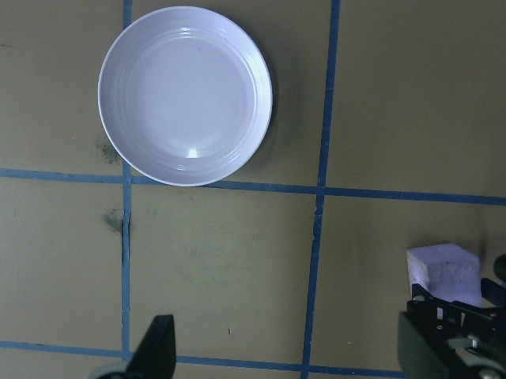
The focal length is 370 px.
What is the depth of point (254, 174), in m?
0.447
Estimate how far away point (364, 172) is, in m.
0.442
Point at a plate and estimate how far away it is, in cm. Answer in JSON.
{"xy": [185, 88], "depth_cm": 43.3}
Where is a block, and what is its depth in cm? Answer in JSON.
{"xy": [445, 268], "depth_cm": 39.5}
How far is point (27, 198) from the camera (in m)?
0.463
